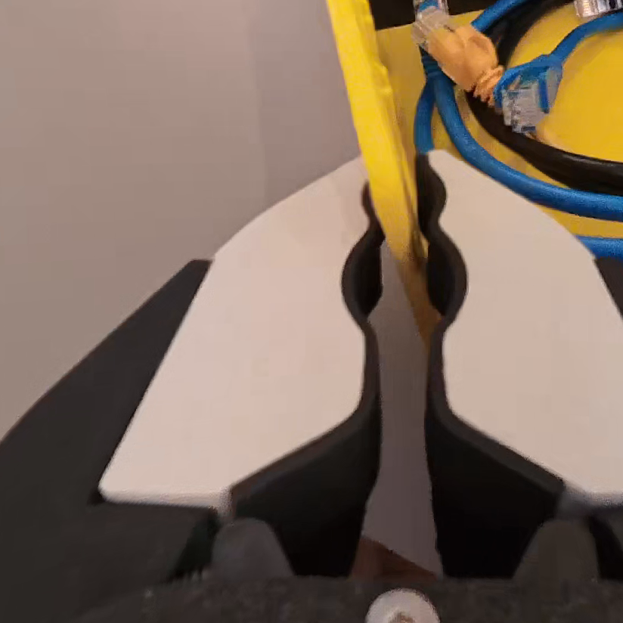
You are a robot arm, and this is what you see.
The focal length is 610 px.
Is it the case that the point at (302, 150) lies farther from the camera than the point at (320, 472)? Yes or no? Yes.
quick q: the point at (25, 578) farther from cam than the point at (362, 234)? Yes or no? No.
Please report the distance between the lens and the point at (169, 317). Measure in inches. Roughly 3.6 inches.
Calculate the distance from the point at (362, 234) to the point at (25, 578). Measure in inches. Roughly 2.4 inches.
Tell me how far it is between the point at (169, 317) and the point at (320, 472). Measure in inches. Roughly 1.3 inches.
